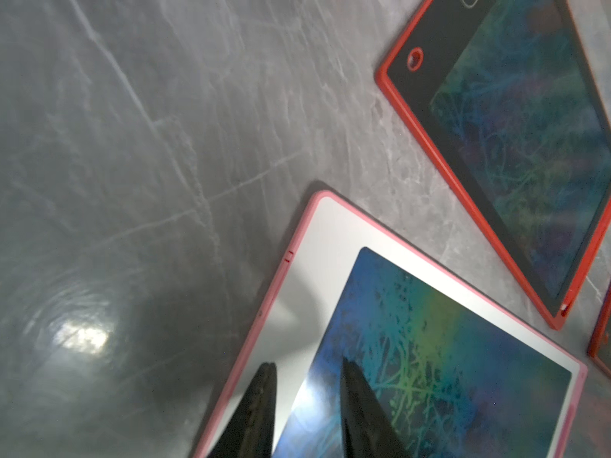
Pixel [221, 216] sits 9.4 cm from the camera.
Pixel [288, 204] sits 10.3 cm from the camera.
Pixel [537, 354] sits 17.3 cm from the camera.
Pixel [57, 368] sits 8.1 cm from the camera.
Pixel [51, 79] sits 7.6 cm from the camera.
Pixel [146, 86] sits 8.4 cm from the camera.
